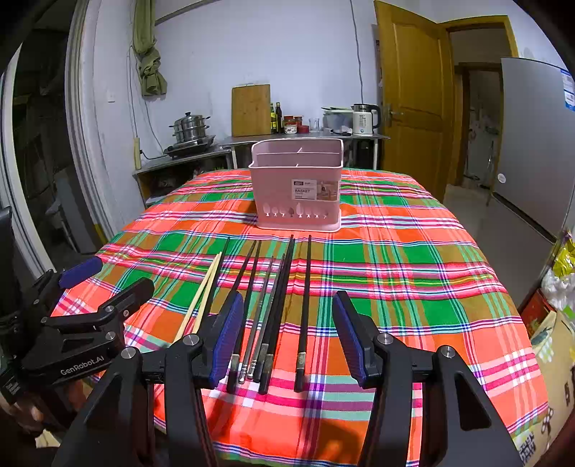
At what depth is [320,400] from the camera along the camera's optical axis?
147 mm

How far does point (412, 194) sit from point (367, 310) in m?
0.374

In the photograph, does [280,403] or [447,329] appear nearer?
[280,403]

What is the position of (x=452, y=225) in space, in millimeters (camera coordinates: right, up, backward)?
(322, 31, -337)

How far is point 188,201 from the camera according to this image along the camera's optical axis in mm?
513

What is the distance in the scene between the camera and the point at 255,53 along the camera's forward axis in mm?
1320

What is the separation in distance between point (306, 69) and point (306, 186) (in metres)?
1.742

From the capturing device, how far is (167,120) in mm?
1506

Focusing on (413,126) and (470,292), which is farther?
(413,126)

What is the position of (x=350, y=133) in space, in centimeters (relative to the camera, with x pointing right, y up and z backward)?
(47.0, 78.0, -142.5)

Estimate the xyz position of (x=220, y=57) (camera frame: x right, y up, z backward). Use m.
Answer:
(-0.538, 1.518, -1.298)

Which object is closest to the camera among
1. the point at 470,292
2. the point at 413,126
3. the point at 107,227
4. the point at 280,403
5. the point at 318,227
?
the point at 280,403

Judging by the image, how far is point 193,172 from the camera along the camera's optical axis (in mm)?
1442

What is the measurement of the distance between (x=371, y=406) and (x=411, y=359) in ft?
0.387

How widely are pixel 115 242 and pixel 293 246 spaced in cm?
39.1

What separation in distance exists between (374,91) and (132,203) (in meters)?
2.207

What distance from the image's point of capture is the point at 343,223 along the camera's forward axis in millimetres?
383

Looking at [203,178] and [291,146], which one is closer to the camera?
[291,146]

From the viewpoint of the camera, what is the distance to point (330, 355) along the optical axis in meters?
0.185

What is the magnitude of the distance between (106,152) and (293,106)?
1463mm

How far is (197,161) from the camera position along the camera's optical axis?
56.13 inches

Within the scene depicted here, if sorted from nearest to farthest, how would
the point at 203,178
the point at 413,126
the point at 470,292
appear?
the point at 470,292 < the point at 203,178 < the point at 413,126

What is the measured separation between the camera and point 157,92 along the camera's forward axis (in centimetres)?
130.8
